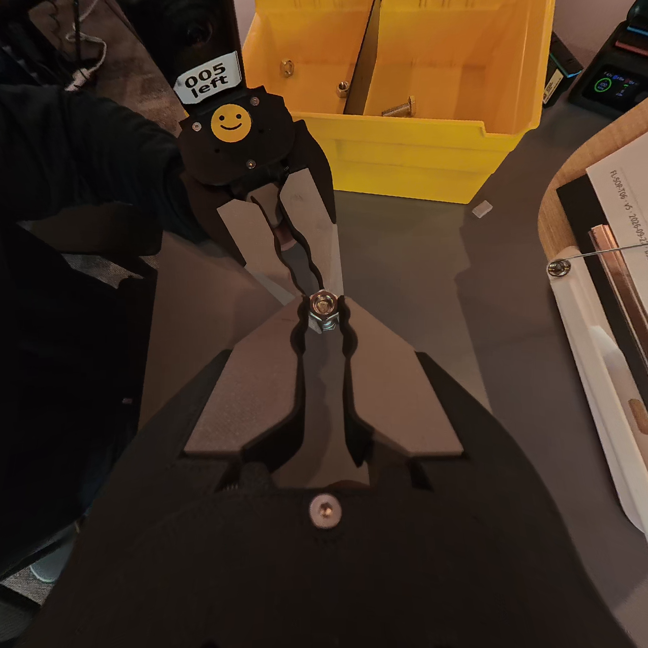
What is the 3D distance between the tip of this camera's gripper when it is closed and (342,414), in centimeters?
14.9

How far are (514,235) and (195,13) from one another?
0.976 feet

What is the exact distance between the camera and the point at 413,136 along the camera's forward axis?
213mm

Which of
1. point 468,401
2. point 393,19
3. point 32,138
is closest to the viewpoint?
point 468,401

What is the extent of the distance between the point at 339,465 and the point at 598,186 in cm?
27.9

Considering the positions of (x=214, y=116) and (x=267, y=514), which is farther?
(x=214, y=116)

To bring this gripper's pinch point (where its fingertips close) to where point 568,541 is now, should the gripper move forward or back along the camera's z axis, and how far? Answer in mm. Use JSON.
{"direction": "back", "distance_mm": 103}

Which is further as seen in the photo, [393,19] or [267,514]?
[393,19]

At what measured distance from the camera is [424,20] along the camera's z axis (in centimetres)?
29.5

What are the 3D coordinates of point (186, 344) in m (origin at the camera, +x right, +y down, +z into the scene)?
(-0.151, 0.022, 0.299)

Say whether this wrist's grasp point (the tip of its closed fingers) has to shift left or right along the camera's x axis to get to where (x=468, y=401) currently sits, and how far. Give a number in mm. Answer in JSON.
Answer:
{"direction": "right", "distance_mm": 42}

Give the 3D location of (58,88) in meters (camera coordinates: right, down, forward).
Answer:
(-0.284, -0.252, 0.291)

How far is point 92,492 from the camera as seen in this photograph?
1.152 ft

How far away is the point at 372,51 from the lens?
0.302 m

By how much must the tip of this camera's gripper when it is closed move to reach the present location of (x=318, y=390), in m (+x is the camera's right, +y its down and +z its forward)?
(-0.005, 0.079, 0.116)

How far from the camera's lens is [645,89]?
9.99 inches

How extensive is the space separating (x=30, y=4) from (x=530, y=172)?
75.8cm

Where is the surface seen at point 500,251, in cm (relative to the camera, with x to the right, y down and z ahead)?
(17.7, -7.3, 27.4)

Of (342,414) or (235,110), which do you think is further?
(342,414)

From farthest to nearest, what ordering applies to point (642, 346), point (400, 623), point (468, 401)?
point (642, 346) → point (468, 401) → point (400, 623)

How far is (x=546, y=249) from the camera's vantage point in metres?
0.197

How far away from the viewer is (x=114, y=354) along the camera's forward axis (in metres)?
0.364

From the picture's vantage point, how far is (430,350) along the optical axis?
262 millimetres

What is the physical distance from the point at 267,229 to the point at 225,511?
0.509ft

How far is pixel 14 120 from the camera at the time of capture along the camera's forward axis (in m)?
0.269

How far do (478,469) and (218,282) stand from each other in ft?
1.000

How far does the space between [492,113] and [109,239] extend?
0.528m
